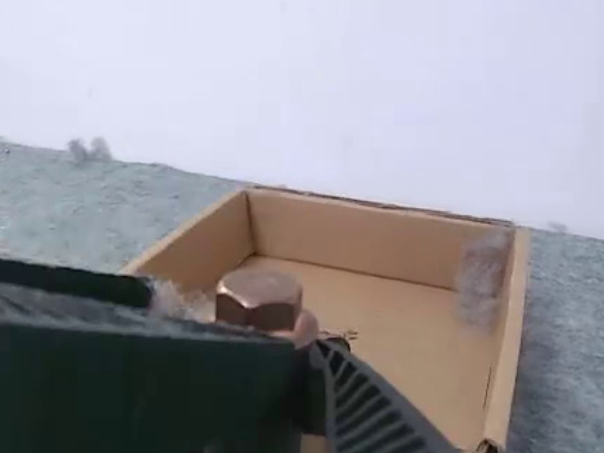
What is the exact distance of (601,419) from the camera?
24.1 cm

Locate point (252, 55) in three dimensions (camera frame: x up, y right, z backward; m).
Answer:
(0.120, -0.034, -0.442)

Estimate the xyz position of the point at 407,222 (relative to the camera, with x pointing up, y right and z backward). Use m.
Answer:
(0.002, 0.052, -0.315)

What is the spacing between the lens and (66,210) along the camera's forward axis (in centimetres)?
41.5

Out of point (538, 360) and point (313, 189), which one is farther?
point (313, 189)

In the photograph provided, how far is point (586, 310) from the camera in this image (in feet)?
1.042

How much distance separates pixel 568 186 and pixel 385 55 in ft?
0.465

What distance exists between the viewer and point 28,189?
450 mm

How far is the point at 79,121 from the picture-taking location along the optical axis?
519mm

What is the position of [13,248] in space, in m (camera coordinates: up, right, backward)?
(-0.012, -0.164, -0.359)

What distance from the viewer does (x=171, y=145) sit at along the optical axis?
496 mm

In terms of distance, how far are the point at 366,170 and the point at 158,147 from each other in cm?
17.1

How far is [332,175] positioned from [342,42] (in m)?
0.093

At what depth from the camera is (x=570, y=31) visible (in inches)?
14.42

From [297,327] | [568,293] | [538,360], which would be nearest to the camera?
[297,327]

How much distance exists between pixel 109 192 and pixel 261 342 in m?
0.380

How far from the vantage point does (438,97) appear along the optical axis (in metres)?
0.407

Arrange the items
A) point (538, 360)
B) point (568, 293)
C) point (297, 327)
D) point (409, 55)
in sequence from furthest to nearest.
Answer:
point (409, 55), point (568, 293), point (538, 360), point (297, 327)

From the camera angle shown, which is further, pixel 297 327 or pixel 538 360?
pixel 538 360

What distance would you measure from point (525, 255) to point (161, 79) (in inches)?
12.35

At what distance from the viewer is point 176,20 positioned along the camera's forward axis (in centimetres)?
45.2

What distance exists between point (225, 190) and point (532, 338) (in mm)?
245

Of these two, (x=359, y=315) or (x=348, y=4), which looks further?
(x=348, y=4)
